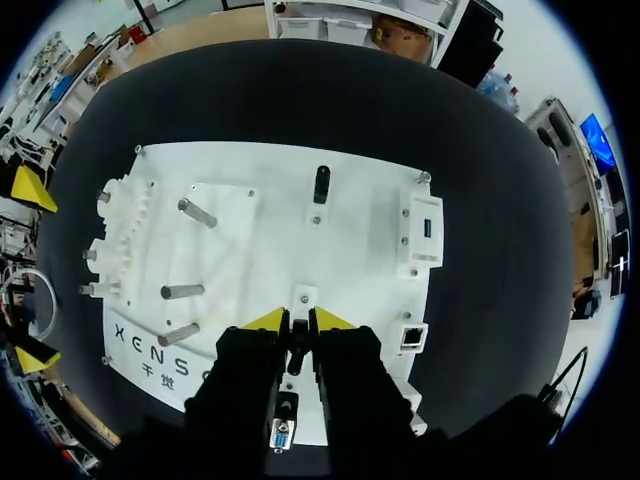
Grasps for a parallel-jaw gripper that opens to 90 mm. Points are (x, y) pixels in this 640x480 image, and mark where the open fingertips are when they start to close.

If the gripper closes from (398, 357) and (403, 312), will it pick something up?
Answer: Yes

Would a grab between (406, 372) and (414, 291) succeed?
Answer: Yes

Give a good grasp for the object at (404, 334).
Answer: [[376, 337], [429, 331]]

